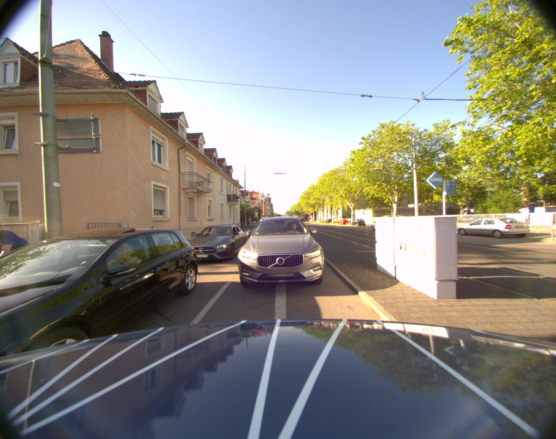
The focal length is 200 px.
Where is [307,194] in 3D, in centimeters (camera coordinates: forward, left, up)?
(7699, -1132, 1066)

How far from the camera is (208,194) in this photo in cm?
1958

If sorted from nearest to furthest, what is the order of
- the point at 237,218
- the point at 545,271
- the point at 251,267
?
the point at 251,267 < the point at 545,271 < the point at 237,218

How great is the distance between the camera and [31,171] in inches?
362

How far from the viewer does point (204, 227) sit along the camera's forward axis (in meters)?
18.4

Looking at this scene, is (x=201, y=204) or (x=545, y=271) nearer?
(x=545, y=271)

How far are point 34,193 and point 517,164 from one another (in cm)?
2833

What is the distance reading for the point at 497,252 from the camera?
7851mm

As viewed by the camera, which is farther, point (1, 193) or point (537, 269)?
point (1, 193)

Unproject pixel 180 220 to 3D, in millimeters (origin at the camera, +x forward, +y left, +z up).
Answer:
(13936, 7042, 65)

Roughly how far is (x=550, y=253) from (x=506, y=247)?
1.68 m

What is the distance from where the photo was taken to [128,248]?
298 cm

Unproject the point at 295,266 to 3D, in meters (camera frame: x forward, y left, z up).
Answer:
(3.74, -0.31, -0.87)

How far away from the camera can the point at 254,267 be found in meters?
3.76

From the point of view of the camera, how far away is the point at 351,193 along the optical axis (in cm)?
4186

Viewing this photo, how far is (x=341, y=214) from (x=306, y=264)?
68.5 meters

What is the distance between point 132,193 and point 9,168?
18.4 ft

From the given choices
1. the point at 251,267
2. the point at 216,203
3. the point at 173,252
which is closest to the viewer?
the point at 251,267

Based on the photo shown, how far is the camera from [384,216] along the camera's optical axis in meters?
38.7

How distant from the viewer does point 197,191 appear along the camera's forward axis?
616 inches

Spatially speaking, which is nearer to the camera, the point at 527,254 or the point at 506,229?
the point at 527,254

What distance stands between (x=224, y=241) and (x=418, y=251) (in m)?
6.50

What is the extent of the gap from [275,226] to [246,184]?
34577 millimetres
